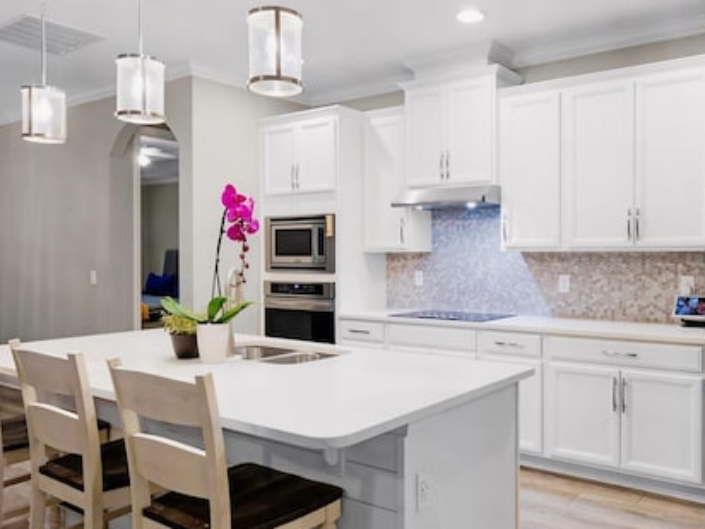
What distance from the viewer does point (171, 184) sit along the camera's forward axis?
38.1 feet

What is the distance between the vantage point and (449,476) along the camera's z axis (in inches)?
76.1

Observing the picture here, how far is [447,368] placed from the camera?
223 centimetres

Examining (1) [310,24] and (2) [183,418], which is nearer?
(2) [183,418]

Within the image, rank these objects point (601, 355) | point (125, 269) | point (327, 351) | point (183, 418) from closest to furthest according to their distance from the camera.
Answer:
point (183, 418) → point (327, 351) → point (601, 355) → point (125, 269)

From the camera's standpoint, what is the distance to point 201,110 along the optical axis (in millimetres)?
4788

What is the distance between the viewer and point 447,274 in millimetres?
4669

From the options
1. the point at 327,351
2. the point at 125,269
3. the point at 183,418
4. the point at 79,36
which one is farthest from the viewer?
the point at 125,269

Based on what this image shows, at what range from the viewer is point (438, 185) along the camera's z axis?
4274 millimetres

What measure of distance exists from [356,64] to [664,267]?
99.5 inches

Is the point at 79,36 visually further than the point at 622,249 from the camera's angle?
Yes

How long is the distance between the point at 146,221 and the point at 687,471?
34.7ft

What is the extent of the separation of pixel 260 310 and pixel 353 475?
3.30 m

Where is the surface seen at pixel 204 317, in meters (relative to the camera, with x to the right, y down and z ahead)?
(-0.57, 0.21, 2.58)

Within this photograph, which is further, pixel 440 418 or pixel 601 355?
pixel 601 355

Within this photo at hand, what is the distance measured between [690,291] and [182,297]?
3.41 m

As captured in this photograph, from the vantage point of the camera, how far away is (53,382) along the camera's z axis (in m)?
2.10

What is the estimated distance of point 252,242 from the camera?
516cm

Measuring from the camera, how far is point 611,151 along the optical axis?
11.7ft

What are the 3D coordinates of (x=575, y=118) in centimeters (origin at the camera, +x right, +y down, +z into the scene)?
(134, -87, 371)

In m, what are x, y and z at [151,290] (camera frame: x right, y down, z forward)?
(-3.04, 0.39, 10.21)

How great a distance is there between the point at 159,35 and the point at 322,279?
1883 millimetres

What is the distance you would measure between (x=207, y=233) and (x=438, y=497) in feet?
11.0
